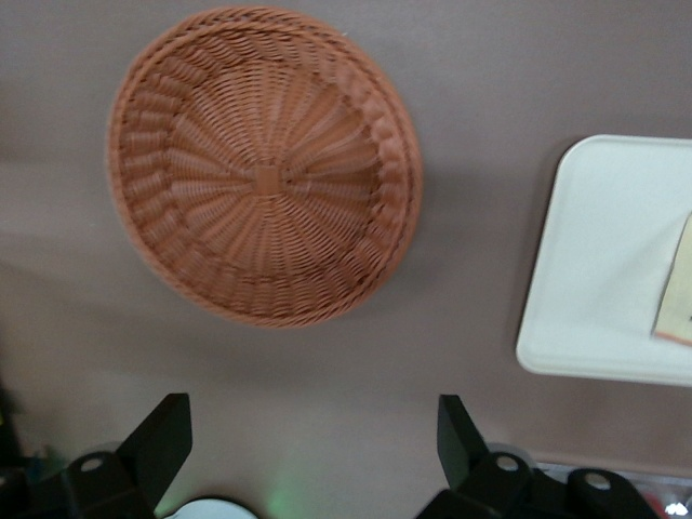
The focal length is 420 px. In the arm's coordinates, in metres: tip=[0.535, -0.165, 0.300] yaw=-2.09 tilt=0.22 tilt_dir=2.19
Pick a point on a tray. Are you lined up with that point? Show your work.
Tray: at (606, 260)
Going straight down, the gripper lands at: (360, 217)
Gap right in the image ≈ 0.256 m
Gap up in the image ≈ -0.044 m
Image right, in the arm's axes = (cos(yaw), sin(yaw)) = (cos(-2.09), sin(-2.09)) = (-0.496, -0.868)
Image up, in the arm's axes = (-sin(yaw), cos(yaw)) = (0.868, -0.496)
Move = gap right × image right + gap up × image up = 0.256 × (-0.496, -0.868) + (-0.044) × (0.868, -0.496) = (-0.165, -0.200) m
New position = tip + move = (0.535, -0.165) + (-0.165, -0.200) = (0.370, -0.365) m
Distance to move = √((-0.165)² + (-0.200)²) = 0.259 m
Lined up (within 0.02 m)? 0.259 ≥ 0.02, so no
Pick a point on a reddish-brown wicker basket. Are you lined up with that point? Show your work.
Reddish-brown wicker basket: at (265, 178)
Going straight down, the gripper lands at: (360, 217)
Gap right in the image ≈ -0.095 m
Gap up in the image ≈ 0.040 m
Image right, in the arm's axes = (cos(yaw), sin(yaw)) = (cos(-2.09), sin(-2.09)) = (-0.496, -0.868)
Image up, in the arm's axes = (-sin(yaw), cos(yaw)) = (0.868, -0.496)
Move = gap right × image right + gap up × image up = -0.095 × (-0.496, -0.868) + 0.040 × (0.868, -0.496) = (0.082, 0.063) m
New position = tip + move = (0.535, -0.165) + (0.082, 0.063) = (0.617, -0.102) m
Distance to move = √(0.082² + 0.063²) = 0.103 m
Lined up (within 0.02 m)? 0.103 ≥ 0.02, so no
